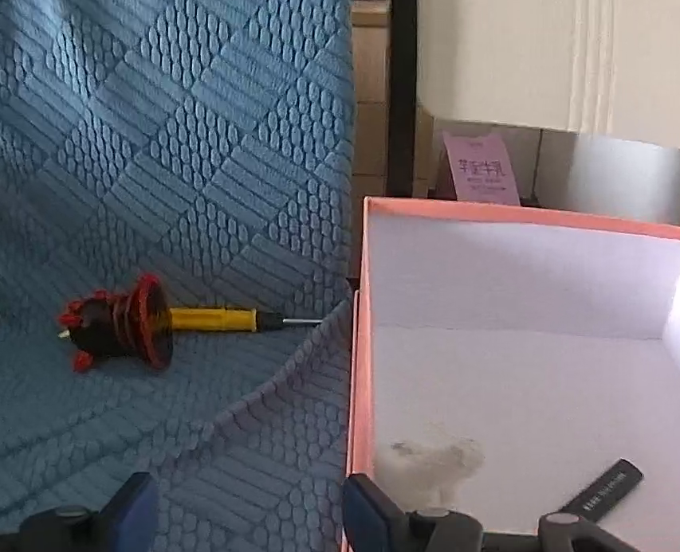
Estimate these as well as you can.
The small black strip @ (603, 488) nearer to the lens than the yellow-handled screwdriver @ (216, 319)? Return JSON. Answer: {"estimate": true}
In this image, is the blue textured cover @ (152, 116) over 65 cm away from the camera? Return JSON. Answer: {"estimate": false}
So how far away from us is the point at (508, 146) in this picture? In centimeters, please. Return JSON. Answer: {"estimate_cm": 138.1}
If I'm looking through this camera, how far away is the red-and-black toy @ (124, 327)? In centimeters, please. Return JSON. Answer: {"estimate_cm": 42.8}
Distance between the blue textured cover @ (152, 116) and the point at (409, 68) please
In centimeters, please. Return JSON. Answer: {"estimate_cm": 19.8}
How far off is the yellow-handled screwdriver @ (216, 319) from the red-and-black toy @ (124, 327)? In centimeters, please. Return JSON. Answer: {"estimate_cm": 7.9}
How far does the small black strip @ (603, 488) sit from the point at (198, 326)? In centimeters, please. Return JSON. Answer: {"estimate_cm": 33.4}
